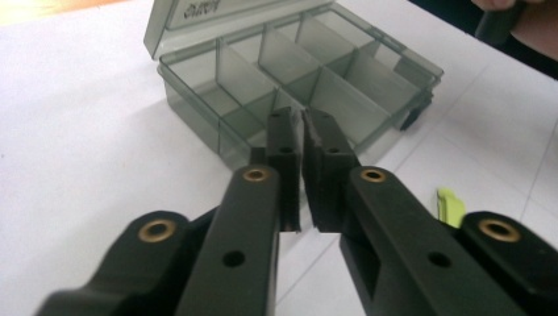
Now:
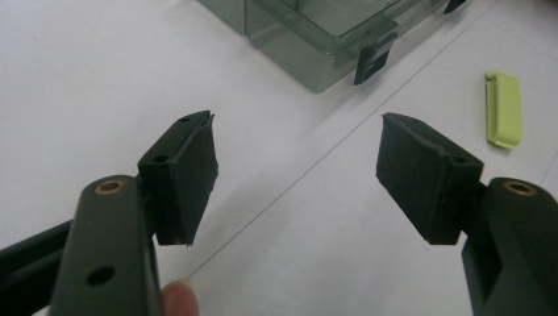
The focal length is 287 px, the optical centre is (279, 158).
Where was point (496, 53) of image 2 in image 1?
[446, 167]
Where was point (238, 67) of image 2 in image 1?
[210, 188]
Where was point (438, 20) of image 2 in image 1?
[396, 135]
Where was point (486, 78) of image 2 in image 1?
[438, 196]
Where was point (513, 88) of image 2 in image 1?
[460, 213]
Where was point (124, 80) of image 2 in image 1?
[93, 205]
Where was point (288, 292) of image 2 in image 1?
out of view
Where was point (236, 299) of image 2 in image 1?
out of view
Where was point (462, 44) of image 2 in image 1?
[417, 158]
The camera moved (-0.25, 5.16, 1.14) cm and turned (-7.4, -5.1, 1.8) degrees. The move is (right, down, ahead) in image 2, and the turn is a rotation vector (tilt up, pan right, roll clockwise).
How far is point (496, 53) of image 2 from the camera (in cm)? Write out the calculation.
In image 1: (446, 167)
Lens distortion: small
Without the rotation = (446, 167) rotated by (7.4, 5.1, -1.8) degrees = (483, 123)
Shift in y = 123 - 53 = 70 px
Pixels from centre = 123 - 158 = -35 px
Depth = (focal length * move down - pixels from centre * move ahead) / shift = (287 * 5.16 - (-35) * 1.14) / 70 = (1480.92 - (-39.9)) / 70 = 1520.82 / 70 = 21.7 cm
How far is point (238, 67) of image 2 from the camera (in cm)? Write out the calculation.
In image 1: (210, 188)
Lens distortion: small
Without the rotation = (210, 188) rotated by (7.4, 5.1, -1.8) degrees = (237, 152)
Shift in y = 152 - 67 = 85 px
Pixels from centre = 152 - 158 = -6 px
Depth = (focal length * move down - pixels from centre * move ahead) / shift = (287 * 5.16 - (-6) * 1.14) / 85 = (1480.92 - (-6.84)) / 85 = 1487.76 / 85 = 17.5 cm
